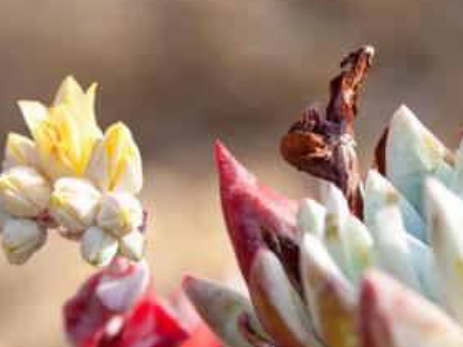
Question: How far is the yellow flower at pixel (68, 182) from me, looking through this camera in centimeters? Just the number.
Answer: 18.2

